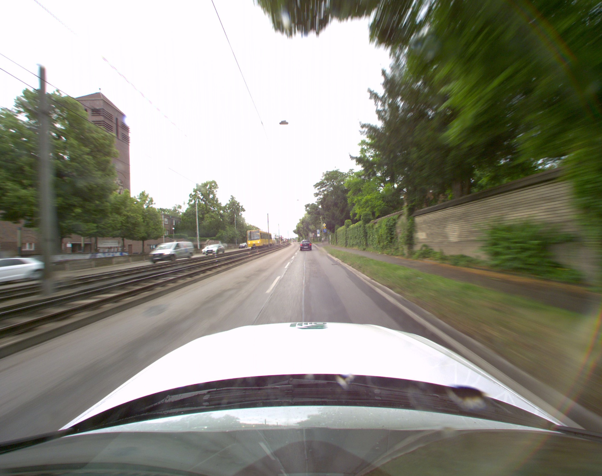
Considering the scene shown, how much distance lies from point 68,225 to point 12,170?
989cm

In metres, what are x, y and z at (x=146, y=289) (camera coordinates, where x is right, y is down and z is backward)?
(-5.20, 1.70, -7.39)

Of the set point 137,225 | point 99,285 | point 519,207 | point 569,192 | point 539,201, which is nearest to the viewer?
point 569,192

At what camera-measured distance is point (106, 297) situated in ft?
22.6

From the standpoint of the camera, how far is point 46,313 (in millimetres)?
5534

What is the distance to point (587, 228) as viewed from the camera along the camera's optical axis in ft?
16.1

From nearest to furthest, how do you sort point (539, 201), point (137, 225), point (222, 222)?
point (539, 201), point (137, 225), point (222, 222)

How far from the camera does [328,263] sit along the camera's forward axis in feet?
46.8

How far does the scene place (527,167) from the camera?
810 centimetres

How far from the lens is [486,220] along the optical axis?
7.85m

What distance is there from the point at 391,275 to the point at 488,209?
13.4ft

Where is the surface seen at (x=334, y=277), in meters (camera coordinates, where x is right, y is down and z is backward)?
(1.21, 1.63, -9.22)

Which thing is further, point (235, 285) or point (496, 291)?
point (235, 285)

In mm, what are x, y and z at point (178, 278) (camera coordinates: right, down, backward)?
(-5237, 1697, -9321)

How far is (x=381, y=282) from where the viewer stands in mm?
6955

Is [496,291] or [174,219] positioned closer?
[496,291]

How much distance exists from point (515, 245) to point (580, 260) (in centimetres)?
133

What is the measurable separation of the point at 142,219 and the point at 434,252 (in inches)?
1824

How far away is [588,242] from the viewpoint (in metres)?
4.86

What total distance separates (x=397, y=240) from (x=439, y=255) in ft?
14.8

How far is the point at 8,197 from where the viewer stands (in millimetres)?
17965

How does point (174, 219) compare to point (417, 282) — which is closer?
point (417, 282)

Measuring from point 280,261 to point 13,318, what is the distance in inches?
487
